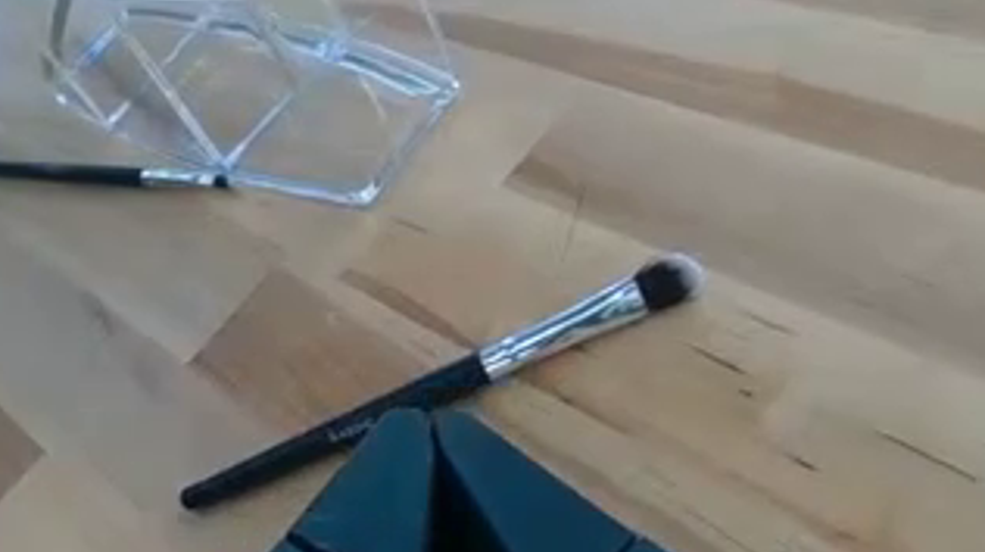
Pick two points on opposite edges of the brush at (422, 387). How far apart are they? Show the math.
Physical size ≈ 13.6 cm
Endpoints: (181, 493), (698, 268)
Apparent size = √((698 − 181)² + (493 − 268)²) = 564 px
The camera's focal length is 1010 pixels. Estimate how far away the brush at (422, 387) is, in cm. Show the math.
Depth = focal length × physical size / apparent size = 1010 × 13.6 / 564 = 24.4 cm
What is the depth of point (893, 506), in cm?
18.9
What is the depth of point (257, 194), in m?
0.318
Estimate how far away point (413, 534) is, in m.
0.075
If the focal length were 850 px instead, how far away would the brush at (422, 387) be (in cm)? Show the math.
Depth = focal length × physical size / apparent size = 850 × 13.6 / 564 = 20.5 cm
